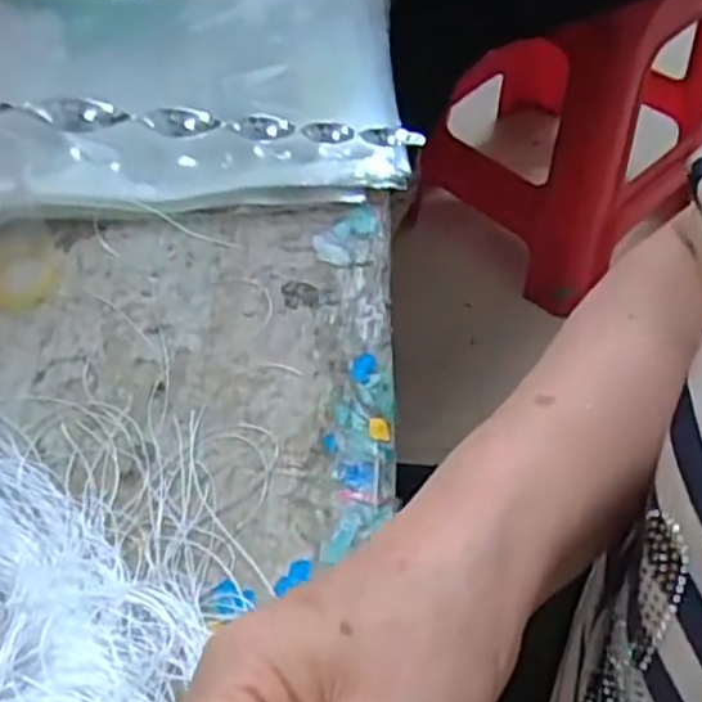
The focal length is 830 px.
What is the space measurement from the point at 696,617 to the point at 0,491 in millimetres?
298

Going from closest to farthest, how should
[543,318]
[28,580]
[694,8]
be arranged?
[28,580], [694,8], [543,318]

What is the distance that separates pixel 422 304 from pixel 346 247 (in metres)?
0.786

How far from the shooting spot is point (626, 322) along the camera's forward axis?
304 millimetres

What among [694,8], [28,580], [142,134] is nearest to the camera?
[28,580]

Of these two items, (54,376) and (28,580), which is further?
(54,376)

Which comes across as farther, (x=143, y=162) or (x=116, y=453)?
(x=143, y=162)

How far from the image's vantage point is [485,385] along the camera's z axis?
116.0 cm

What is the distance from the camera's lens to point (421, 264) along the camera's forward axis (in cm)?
124.4

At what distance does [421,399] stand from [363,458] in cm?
76.8

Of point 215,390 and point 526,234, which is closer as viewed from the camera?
point 215,390

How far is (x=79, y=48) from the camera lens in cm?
64.3

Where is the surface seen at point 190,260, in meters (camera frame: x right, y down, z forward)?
(-0.090, -0.051, 0.463)

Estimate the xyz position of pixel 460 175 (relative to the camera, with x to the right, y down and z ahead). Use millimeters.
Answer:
(155, -247, 1177)

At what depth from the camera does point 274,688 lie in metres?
0.186

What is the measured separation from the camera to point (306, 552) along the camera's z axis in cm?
36.0

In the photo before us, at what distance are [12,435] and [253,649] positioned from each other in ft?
0.832

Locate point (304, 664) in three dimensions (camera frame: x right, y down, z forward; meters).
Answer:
(-0.011, 0.072, 0.189)

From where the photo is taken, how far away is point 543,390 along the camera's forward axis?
0.272 m

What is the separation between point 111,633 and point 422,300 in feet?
3.136

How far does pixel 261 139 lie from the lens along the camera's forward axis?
0.492 meters

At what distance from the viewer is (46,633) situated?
0.326m

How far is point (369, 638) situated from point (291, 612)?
0.78 inches
